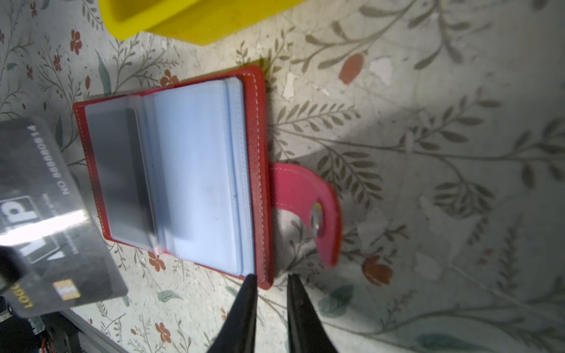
**How far away does the point at (111,95) sit from the point where this was shot?
[A] 3.3 centimeters
[B] 30.1 centimeters
[C] 6.9 centimeters
[D] 14.4 centimeters**
D

**Estimate the real-world distance between the point at (467,205) and the point at (432,262).
[A] 2.4 centimeters
[B] 4.8 centimeters**
A

**Which is the more distant of the point at (211,330) and the point at (395,165)?
[A] the point at (395,165)
[B] the point at (211,330)**
B

**Straight-line distance, the point at (211,330) to the point at (39,256)?
[A] 10.6 centimeters
[B] 5.6 centimeters
[C] 20.1 centimeters
[D] 38.3 centimeters**
A

